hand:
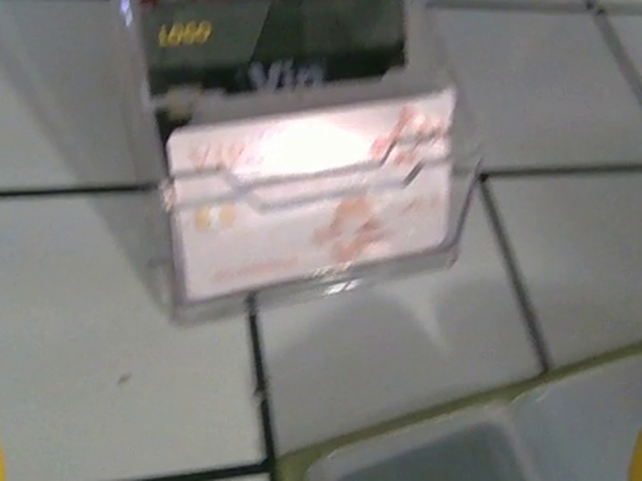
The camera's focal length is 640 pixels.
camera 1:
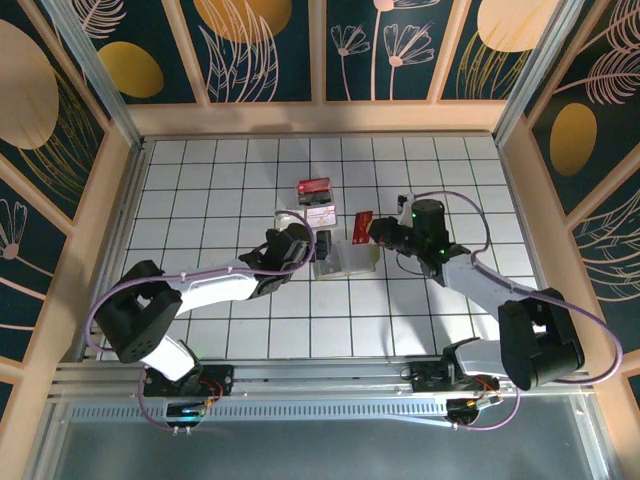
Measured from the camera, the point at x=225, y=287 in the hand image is 20.4 centimetres away.
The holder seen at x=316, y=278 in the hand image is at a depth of 22.3 centimetres.
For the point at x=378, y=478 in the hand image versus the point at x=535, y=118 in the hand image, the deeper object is the point at x=535, y=118 in the hand image.
